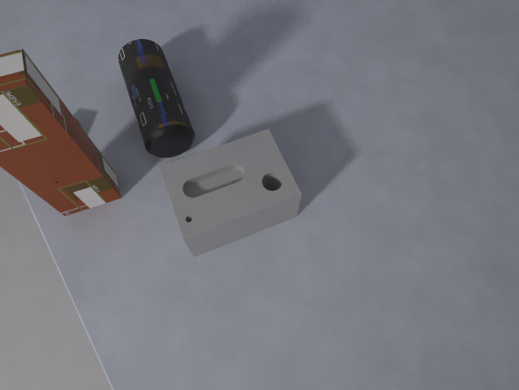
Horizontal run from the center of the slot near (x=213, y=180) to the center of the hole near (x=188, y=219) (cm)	4.2
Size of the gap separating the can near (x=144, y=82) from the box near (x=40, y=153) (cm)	4.1
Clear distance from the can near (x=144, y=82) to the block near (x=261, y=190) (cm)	3.9
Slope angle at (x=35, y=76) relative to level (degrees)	90
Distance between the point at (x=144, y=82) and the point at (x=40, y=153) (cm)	14.0
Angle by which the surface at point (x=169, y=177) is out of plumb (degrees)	90
